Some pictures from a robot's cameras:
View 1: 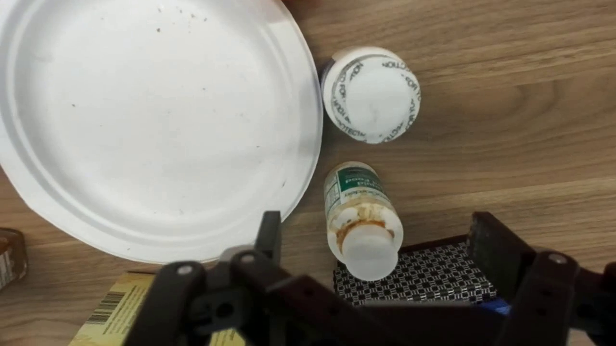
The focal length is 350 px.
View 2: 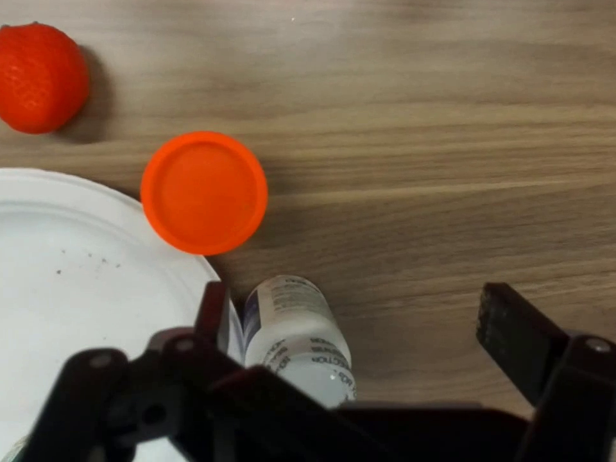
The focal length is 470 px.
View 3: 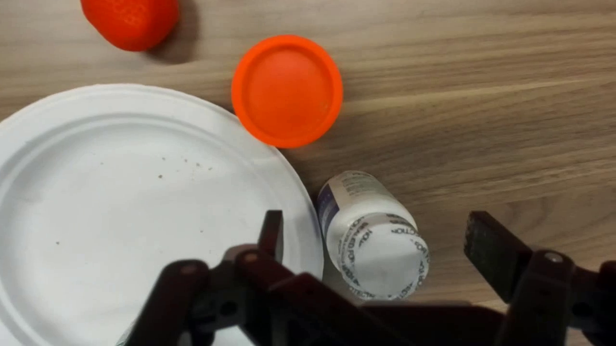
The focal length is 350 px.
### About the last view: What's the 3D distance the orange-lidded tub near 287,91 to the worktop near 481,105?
Estimated: 0.135 m.

